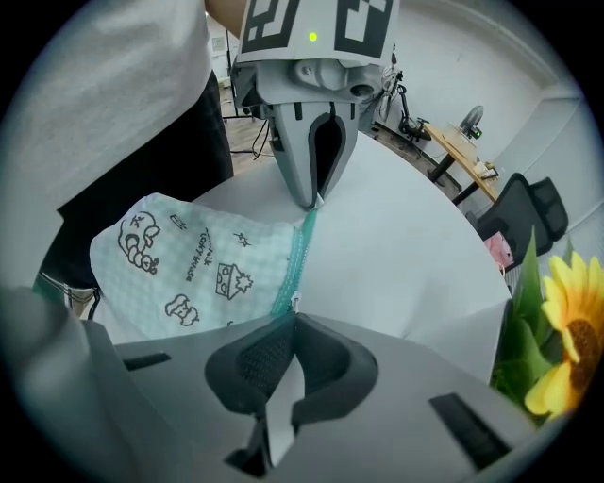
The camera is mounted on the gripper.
| point (x=334, y=262) depth value | 13.9 centimetres |
| distance between point (x=334, y=262) and point (x=414, y=209) | 18.0 centimetres |
| measured depth of point (x=258, y=263) | 10.0 centimetres |
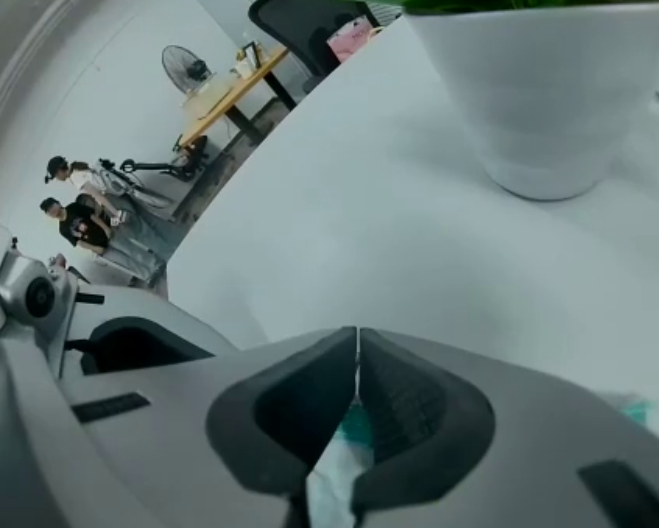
| point (x=488, y=253) depth value | 10.2 centimetres |
| distance between point (x=281, y=326) and point (x=555, y=204) | 18.2 centimetres |
| measured depth of point (x=264, y=89) | 255.9 centimetres |
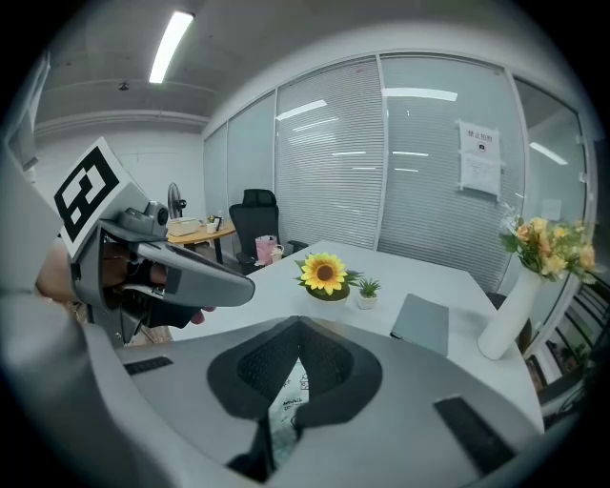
| point (x=233, y=143) depth value | 173.9 centimetres |
| distance between point (x=263, y=193) and point (x=288, y=330) | 139.2 centimetres |
| measured depth of point (x=376, y=157) | 91.8 centimetres |
